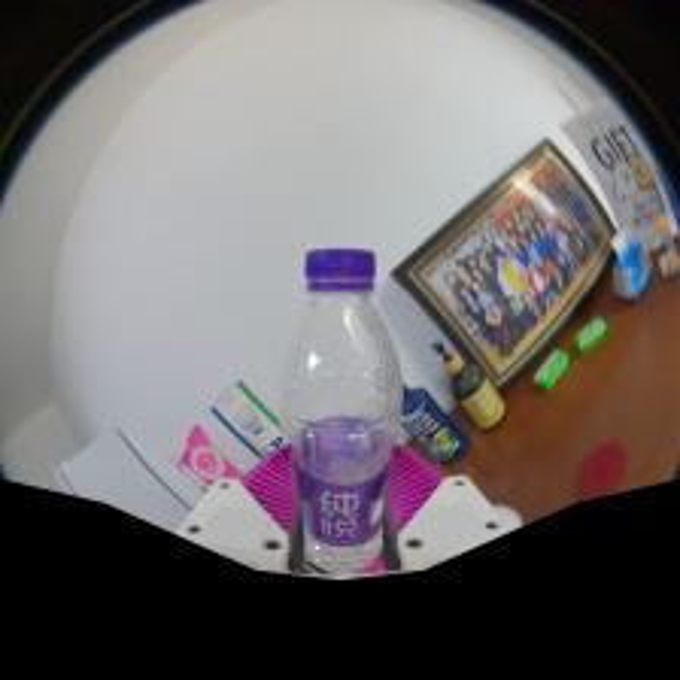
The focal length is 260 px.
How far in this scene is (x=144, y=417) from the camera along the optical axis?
79.2 cm

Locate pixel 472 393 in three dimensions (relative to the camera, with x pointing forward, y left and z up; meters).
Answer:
(0.409, -0.223, -0.093)

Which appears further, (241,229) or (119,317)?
(119,317)

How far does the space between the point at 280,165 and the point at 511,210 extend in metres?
0.525

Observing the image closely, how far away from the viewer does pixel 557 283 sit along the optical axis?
1.360 ft

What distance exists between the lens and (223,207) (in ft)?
1.807

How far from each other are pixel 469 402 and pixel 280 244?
502 mm

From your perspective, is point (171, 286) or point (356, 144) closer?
point (356, 144)

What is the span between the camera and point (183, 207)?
56.1cm

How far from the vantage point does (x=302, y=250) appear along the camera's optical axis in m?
0.555

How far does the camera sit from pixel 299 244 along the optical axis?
1.814 ft

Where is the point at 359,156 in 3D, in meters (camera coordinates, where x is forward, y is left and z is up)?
(0.483, -0.040, 0.402)

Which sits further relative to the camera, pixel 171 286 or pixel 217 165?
pixel 171 286

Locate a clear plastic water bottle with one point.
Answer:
(341, 411)

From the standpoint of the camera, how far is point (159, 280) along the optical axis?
0.626m

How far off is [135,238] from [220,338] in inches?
18.77

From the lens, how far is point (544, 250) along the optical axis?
415 millimetres

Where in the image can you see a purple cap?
(341,268)

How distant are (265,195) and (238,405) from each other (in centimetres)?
46.5
